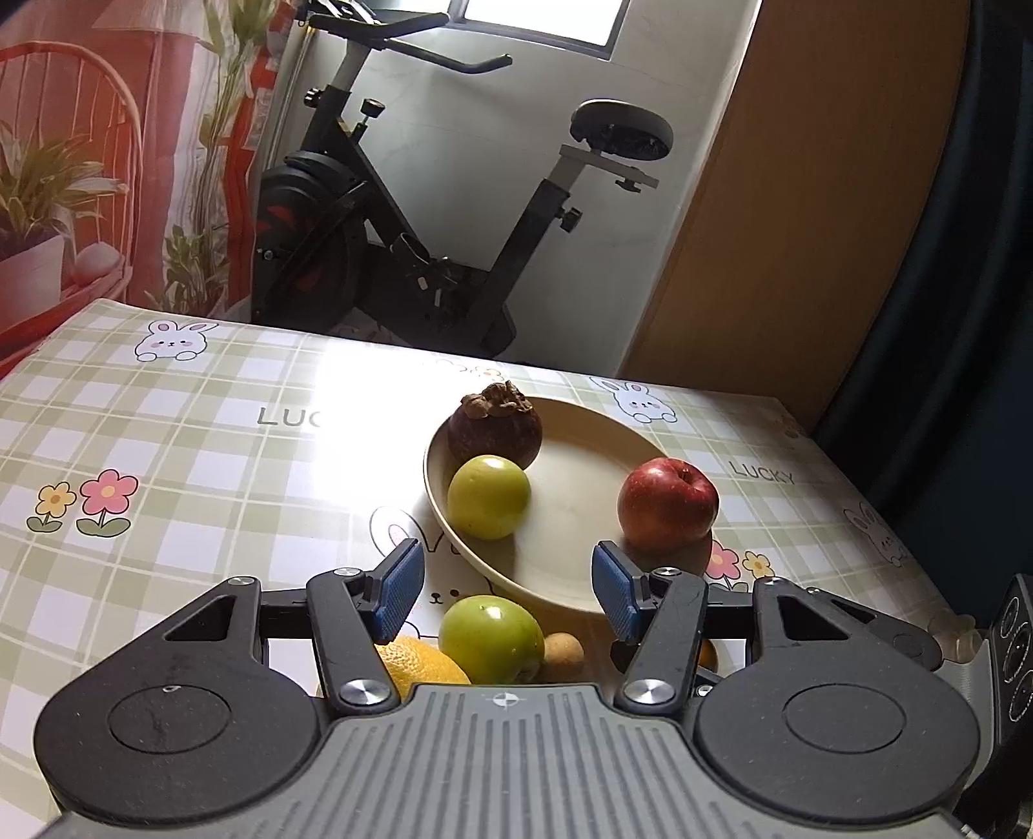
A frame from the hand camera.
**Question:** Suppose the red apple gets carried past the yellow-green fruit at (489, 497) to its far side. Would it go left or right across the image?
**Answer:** left

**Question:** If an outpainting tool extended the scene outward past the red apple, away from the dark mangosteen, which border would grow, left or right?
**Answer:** right

